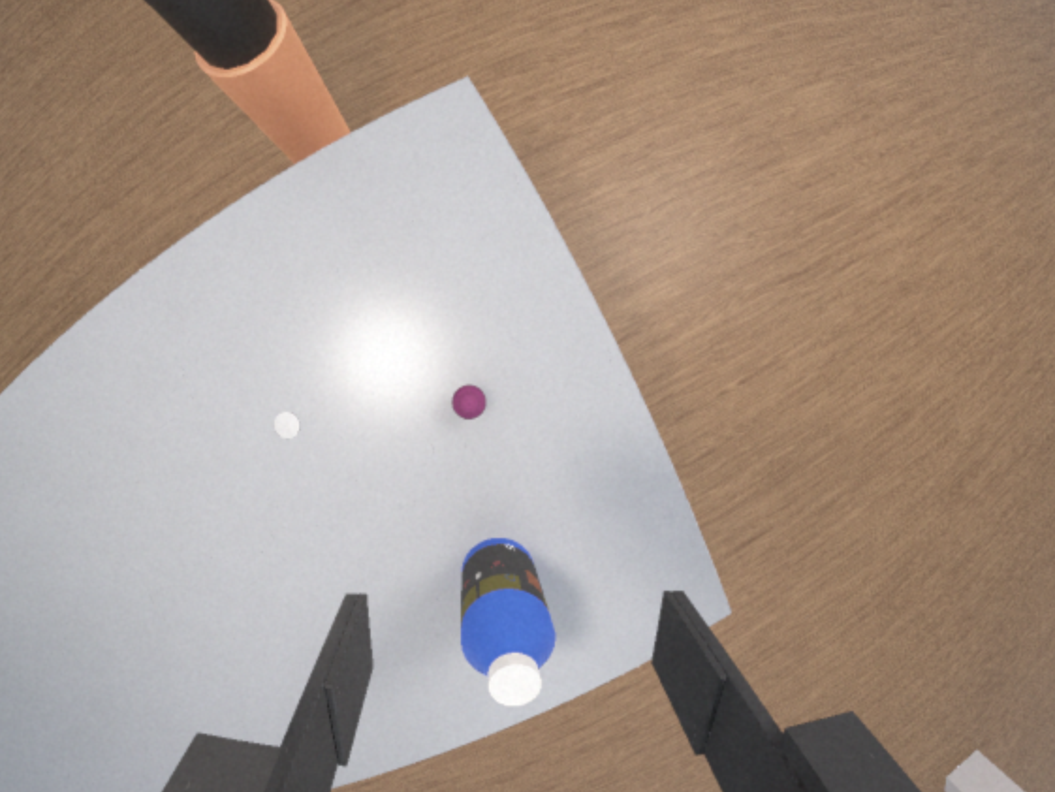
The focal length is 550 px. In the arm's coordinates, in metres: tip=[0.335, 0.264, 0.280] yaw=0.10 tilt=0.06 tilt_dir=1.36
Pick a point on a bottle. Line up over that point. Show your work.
Bottle: pixel (504, 619)
Spot straight below the gripper: (478, 424)
Offset right in the picture: about 0.014 m
Offset up in the picture: about -0.104 m
Picture right, in the arm's axes = (cos(yaw), sin(yaw)) = (cos(0.10), sin(0.10)) = (0.995, 0.100)
Picture up, in the arm's axes = (-sin(yaw), cos(yaw)) = (-0.100, 0.995)
Move = offset right * picture right + offset up * picture up = 0.014 * (0.995, 0.100) + (-0.104) * (-0.100, 0.995) = (0.024, -0.102) m
New position = tip + move = (0.335, 0.264) + (0.024, -0.102) = (0.359, 0.162) m
Distance to move = sqrt(0.024^2 + (-0.102)^2) = 0.105 m
Already lined up (within 0.02 m)? 0.105 >= 0.02, so no
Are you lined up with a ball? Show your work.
Ball: pixel (469, 401)
Spot straight below the gripper: (478, 424)
Offset right in the picture: about -0.008 m
Offset up in the picture: about 0.021 m
Picture right, in the arm's axes = (cos(yaw), sin(yaw)) = (cos(0.10), sin(0.10)) = (0.995, 0.100)
Picture up, in the arm's axes = (-sin(yaw), cos(yaw)) = (-0.100, 0.995)
Move = offset right * picture right + offset up * picture up = -0.008 * (0.995, 0.100) + 0.021 * (-0.100, 0.995) = (-0.010, 0.020) m
New position = tip + move = (0.335, 0.264) + (-0.010, 0.020) = (0.325, 0.284) m
Distance to move = sqrt((-0.010)^2 + 0.020^2) = 0.022 m
Lined up (within 0.02 m)? 0.022 >= 0.02, so no
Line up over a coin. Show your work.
Coin: pixel (286, 424)
Spot straight below the gripper: (478, 424)
Offset right in the picture: about -0.158 m
Offset up in the picture: about 0.000 m
Picture right, in the arm's axes = (cos(yaw), sin(yaw)) = (cos(0.10), sin(0.10)) = (0.995, 0.100)
Picture up, in the arm's axes = (-sin(yaw), cos(yaw)) = (-0.100, 0.995)
Move = offset right * picture right + offset up * picture up = -0.158 * (0.995, 0.100) + 0.000 * (-0.100, 0.995) = (-0.157, -0.016) m
New position = tip + move = (0.335, 0.264) + (-0.157, -0.016) = (0.178, 0.248) m
Distance to move = sqrt((-0.157)^2 + (-0.016)^2) = 0.158 m
Already lined up (within 0.02 m)? 0.158 >= 0.02, so no
